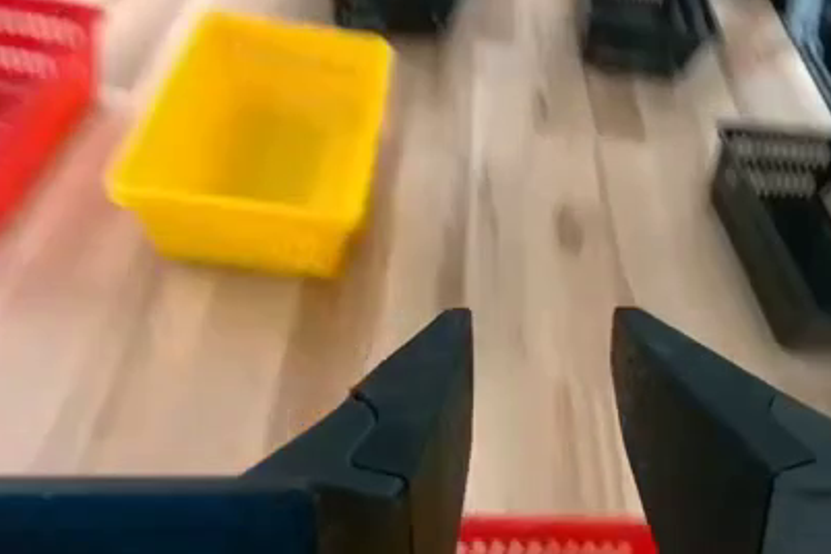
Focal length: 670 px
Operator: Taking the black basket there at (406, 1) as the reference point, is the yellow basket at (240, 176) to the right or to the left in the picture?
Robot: left
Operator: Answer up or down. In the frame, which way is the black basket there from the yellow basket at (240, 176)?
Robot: up
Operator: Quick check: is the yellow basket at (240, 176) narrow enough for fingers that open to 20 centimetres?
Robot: yes
